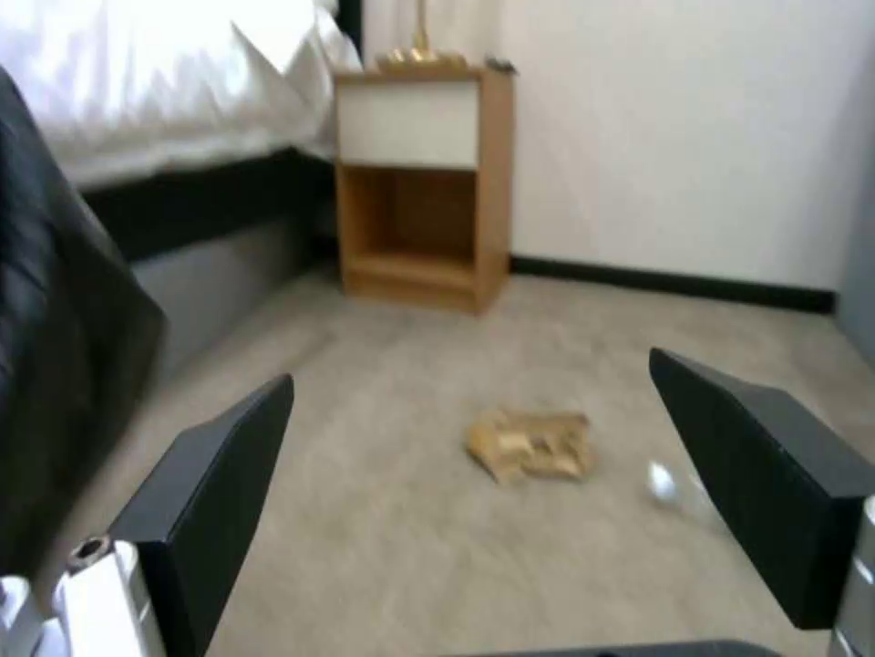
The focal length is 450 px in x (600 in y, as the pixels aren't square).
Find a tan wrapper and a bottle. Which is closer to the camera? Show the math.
Tan wrapper: at (530, 444), depth ≈ 64.7 cm
Bottle: at (674, 488), depth ≈ 57.7 cm
Depths: 57.7 < 64.7
Answer: bottle
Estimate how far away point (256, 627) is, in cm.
46.2
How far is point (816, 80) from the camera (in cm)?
101.6
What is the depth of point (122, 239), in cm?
73.3
